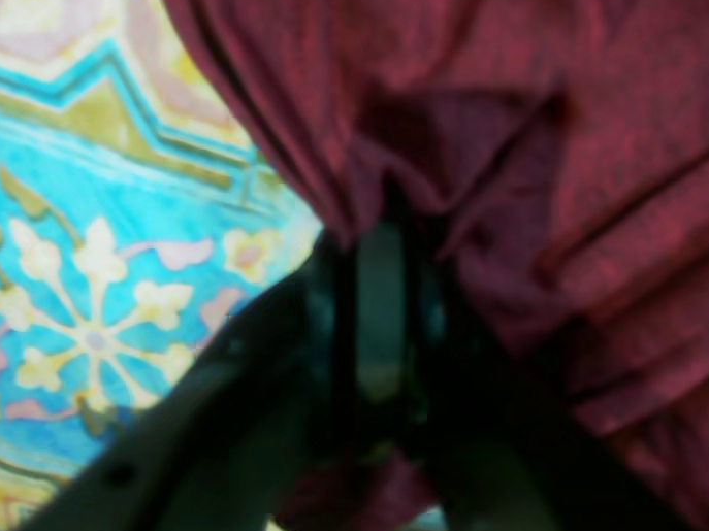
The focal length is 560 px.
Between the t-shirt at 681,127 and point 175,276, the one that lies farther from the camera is point 175,276.
